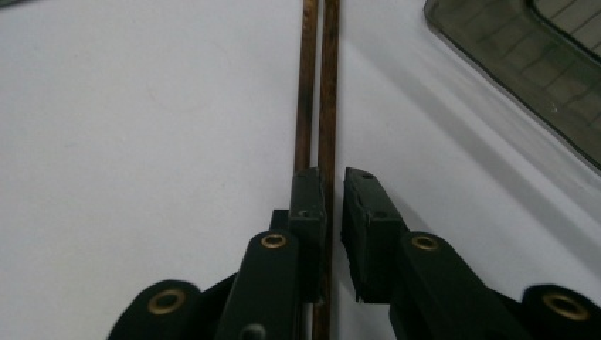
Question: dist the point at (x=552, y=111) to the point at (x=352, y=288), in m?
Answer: The direct distance between the point at (x=552, y=111) and the point at (x=352, y=288) works out to 0.096 m.

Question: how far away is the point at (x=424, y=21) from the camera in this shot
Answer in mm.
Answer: From the lens, the point at (x=424, y=21) is about 138 mm away.

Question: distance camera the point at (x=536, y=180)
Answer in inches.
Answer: The range from the camera to the point at (x=536, y=180) is 4.4 in.

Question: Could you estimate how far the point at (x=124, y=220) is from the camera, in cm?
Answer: In this image, the depth of the point at (x=124, y=220) is roughly 11.9 cm.

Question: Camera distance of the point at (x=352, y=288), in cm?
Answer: The camera is separated from the point at (x=352, y=288) by 10.3 cm.

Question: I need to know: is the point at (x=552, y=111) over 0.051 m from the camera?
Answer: yes

